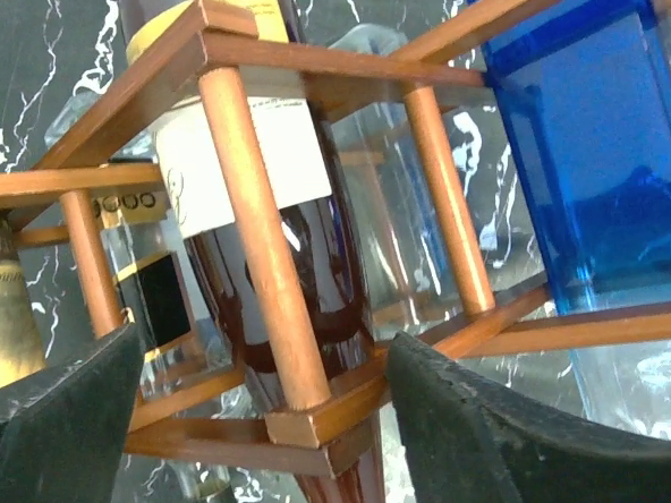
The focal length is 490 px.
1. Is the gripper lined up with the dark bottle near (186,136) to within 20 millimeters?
No.
